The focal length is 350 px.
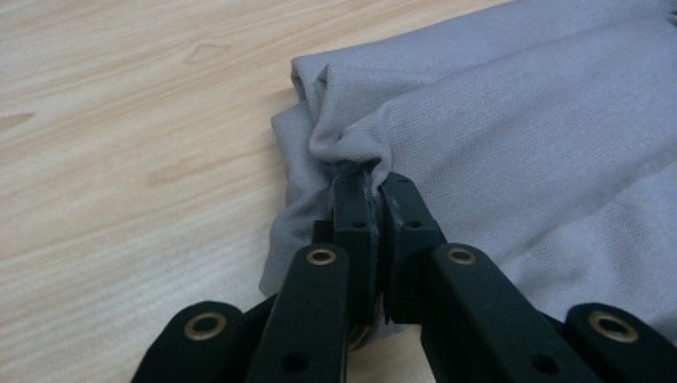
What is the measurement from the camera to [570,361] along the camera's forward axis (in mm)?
47

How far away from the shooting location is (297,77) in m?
0.128

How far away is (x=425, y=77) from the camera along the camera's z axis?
0.125 meters

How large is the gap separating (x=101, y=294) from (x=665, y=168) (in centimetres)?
18.8

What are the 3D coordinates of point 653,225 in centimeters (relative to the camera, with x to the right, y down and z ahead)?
(9.2, 1.0, 10.0)

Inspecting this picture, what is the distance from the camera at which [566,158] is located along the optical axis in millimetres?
106

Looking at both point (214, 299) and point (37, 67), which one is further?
point (37, 67)

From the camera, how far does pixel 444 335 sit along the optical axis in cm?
6.8

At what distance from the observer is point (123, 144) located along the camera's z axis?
0.135 metres

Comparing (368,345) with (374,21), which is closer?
(368,345)

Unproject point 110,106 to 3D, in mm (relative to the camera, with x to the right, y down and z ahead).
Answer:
(-95, -36, 144)

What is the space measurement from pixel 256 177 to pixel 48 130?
0.089 metres

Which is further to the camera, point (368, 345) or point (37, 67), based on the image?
point (37, 67)

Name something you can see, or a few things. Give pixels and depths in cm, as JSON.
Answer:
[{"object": "cloth", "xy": [519, 136], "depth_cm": 10.8}, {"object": "fabric", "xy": [352, 152], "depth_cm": 9.9}]

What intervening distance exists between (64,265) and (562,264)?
153 millimetres

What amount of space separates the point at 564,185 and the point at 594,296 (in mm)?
31

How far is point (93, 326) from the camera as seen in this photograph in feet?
0.338

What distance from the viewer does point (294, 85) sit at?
0.462 feet
